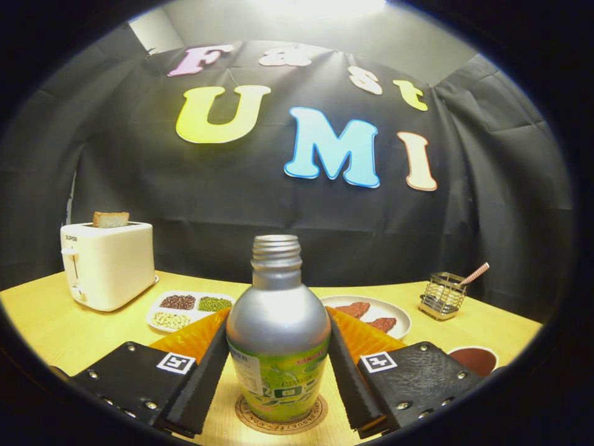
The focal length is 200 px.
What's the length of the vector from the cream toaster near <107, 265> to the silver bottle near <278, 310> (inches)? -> 11.5
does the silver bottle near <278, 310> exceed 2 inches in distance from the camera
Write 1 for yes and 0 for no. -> 1
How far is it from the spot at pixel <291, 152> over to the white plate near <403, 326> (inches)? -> 22.2
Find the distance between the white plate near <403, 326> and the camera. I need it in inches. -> 10.5
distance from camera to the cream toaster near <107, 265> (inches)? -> 7.7
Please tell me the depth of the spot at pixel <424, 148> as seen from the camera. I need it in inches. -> 27.3
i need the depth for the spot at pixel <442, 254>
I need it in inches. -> 27.5
